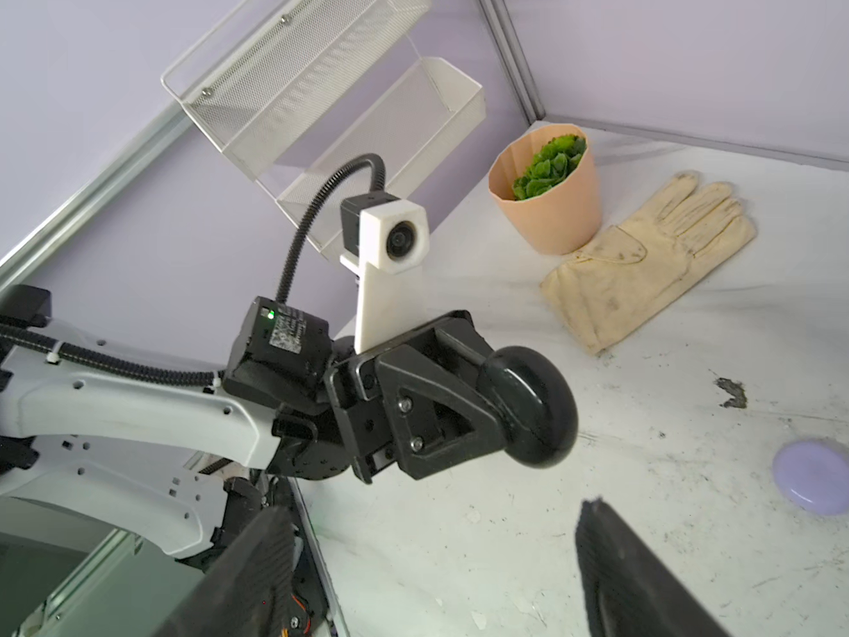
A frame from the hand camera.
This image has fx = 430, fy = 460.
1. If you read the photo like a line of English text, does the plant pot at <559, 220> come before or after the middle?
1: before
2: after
2: after
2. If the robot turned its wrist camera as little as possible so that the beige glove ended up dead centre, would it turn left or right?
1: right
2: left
1: right
